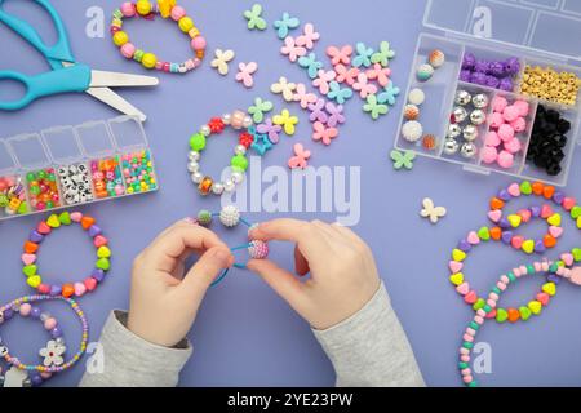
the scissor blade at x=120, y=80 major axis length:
5.3 cm.
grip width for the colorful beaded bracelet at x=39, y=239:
7.2 cm.
